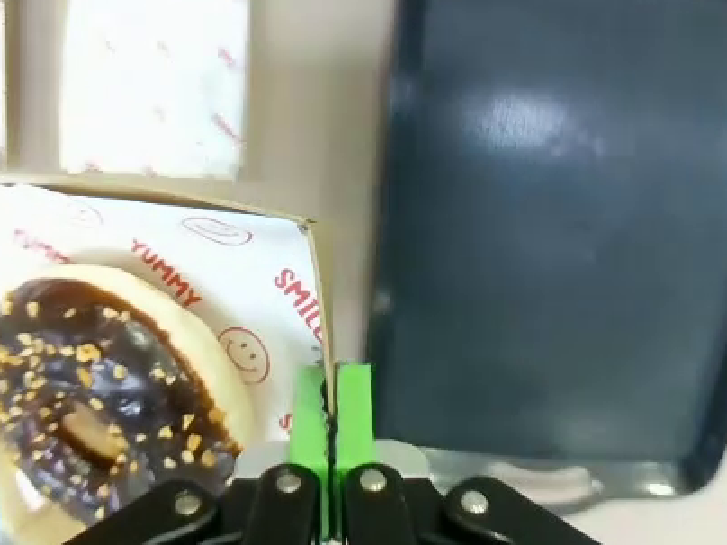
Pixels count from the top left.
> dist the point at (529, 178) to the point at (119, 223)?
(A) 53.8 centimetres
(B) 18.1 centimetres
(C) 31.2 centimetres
C
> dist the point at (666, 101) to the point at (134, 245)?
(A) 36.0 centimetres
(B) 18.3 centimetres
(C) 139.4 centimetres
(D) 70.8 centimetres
A
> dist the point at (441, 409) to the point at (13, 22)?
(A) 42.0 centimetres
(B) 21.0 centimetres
A
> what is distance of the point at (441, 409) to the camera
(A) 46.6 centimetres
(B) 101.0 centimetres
A
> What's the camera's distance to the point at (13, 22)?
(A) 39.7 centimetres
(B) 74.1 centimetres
A
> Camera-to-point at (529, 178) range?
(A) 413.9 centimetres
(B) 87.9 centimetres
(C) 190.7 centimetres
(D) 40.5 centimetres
D
